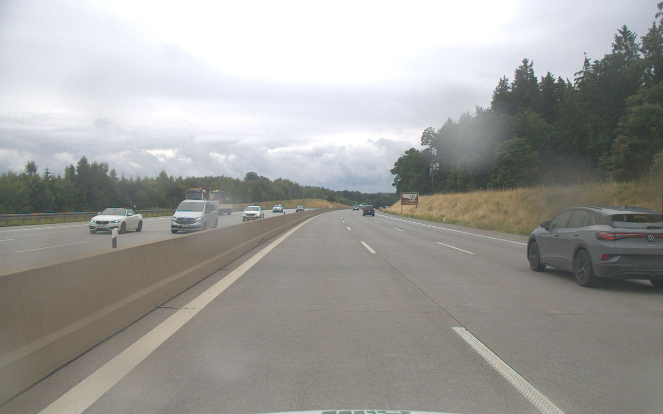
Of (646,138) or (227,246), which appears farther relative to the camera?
(646,138)

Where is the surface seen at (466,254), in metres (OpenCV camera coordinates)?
(4.32, 1.62, 18.56)

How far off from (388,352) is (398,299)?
347cm

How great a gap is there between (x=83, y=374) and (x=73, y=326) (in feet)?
2.15

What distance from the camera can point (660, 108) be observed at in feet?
140

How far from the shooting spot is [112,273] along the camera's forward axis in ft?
22.1

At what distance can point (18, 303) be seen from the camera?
4607 mm

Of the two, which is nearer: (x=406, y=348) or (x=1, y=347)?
(x=1, y=347)

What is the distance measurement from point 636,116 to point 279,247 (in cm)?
3525

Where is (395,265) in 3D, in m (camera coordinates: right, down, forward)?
(1.55, 1.57, 14.70)

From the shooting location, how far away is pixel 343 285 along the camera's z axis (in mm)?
10915

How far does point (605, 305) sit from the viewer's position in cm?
908

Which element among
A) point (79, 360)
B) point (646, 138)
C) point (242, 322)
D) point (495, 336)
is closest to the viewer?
point (79, 360)

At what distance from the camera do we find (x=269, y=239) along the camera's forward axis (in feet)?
80.6

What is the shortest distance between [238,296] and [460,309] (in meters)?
3.69

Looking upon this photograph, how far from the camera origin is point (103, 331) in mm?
6139

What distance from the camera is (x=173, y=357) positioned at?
5614 mm

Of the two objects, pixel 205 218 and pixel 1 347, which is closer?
pixel 1 347

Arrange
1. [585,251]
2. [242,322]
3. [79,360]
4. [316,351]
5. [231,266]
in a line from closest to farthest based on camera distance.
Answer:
1. [79,360]
2. [316,351]
3. [242,322]
4. [585,251]
5. [231,266]

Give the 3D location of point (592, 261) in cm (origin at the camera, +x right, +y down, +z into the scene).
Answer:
(511, 111, 1117)

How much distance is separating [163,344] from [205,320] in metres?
1.34

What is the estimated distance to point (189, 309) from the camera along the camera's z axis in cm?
816

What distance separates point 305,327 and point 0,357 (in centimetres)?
356
